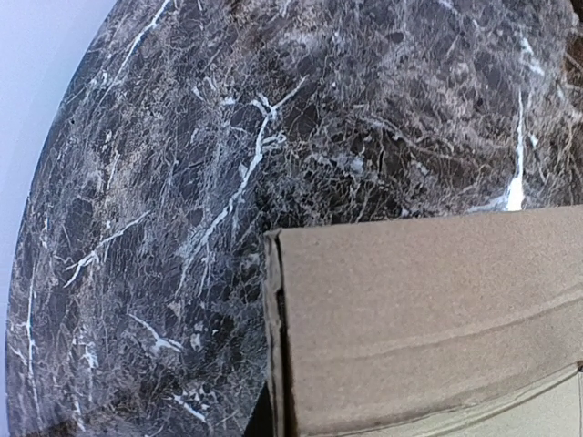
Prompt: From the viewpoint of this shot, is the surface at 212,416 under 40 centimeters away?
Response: yes

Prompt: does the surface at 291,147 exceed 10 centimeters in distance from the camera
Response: yes

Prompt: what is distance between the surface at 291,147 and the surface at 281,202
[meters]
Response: They're about 0.047 meters apart.

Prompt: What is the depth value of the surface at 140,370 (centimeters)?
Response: Maybe 26.8 centimeters.

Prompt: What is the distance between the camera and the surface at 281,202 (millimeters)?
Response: 251 millimeters.

